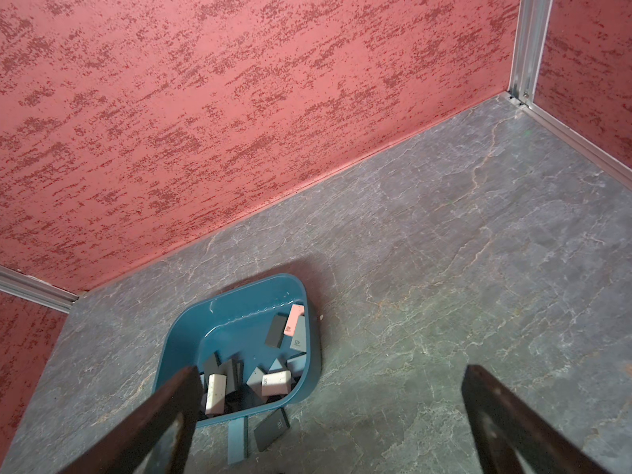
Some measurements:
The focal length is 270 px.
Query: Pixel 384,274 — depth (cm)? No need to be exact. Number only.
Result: 41
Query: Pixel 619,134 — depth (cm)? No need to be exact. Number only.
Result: 38
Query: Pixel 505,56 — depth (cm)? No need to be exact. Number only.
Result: 48
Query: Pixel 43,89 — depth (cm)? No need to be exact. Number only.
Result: 42
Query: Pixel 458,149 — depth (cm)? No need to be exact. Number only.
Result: 47
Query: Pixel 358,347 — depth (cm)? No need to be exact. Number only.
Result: 37
